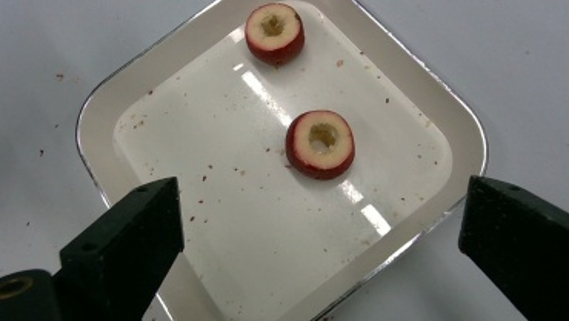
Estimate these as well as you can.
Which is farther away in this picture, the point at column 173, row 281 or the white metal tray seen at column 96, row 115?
The white metal tray seen at column 96, row 115 is deeper.
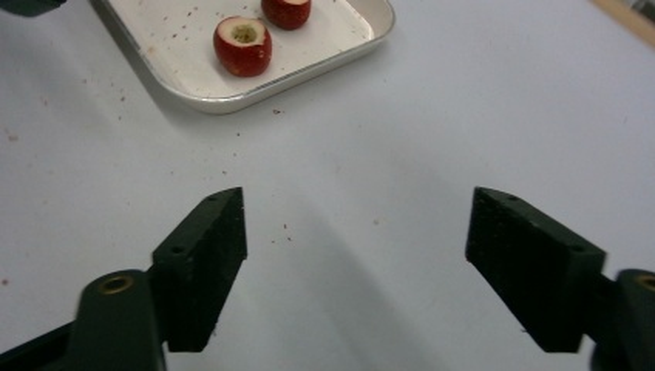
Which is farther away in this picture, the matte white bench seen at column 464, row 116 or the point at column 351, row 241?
The matte white bench seen at column 464, row 116 is deeper.
